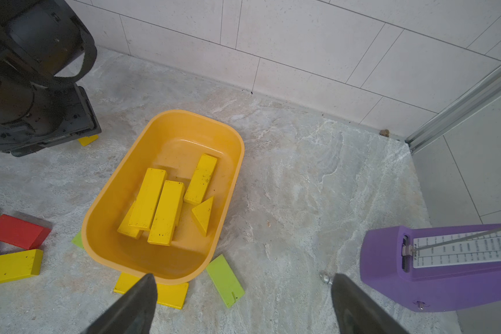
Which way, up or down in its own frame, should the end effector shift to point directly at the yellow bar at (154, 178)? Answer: Down.
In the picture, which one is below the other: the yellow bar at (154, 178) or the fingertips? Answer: The fingertips.
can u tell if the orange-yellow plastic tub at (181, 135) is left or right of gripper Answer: Left.
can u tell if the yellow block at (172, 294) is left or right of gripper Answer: Left.
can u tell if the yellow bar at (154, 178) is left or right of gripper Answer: Left.
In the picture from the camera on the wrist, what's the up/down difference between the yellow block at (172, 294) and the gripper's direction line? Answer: 16.4 cm down.
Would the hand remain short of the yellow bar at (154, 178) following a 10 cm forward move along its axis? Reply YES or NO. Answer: YES.
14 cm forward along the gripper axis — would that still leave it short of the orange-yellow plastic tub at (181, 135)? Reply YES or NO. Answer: YES.
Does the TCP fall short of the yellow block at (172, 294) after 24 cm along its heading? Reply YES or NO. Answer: NO.
